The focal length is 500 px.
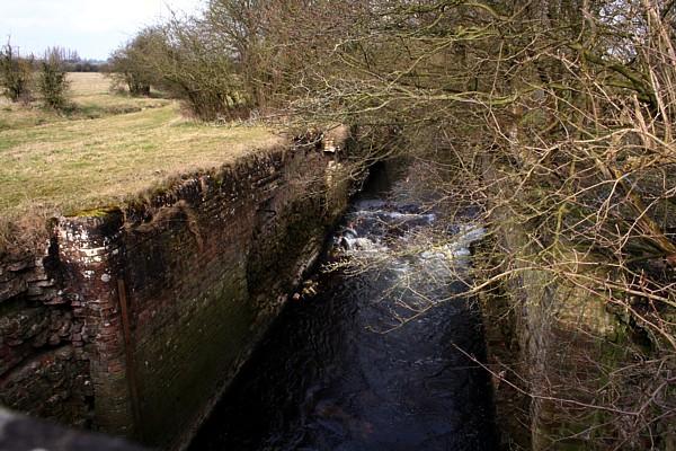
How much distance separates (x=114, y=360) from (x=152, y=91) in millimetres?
32638

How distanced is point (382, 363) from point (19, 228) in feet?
20.4

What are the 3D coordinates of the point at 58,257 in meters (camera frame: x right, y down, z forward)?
(-3.02, 0.35, 5.42)

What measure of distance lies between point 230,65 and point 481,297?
38.6ft

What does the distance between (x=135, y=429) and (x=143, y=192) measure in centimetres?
289

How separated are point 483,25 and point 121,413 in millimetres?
7272

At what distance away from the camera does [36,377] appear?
5.30m

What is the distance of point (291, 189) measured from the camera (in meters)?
12.6

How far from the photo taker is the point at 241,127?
611 inches

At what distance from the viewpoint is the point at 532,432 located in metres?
6.33

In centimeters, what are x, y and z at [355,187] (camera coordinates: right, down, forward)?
(66, -142, 1895)

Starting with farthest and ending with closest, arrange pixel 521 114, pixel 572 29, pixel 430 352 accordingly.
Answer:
pixel 430 352 > pixel 521 114 > pixel 572 29

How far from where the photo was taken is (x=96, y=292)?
17.9 feet

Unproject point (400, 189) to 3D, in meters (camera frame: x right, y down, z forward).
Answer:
(1.88, -1.07, 15.12)

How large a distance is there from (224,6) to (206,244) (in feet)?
37.0

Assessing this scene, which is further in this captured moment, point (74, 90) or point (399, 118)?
point (74, 90)

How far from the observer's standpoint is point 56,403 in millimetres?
5535

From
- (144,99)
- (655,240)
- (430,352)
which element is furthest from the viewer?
(144,99)

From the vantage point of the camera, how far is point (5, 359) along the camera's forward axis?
198 inches

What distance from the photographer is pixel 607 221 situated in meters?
5.18

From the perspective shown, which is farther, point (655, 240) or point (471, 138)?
point (471, 138)

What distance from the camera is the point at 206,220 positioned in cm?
791

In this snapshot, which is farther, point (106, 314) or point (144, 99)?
point (144, 99)
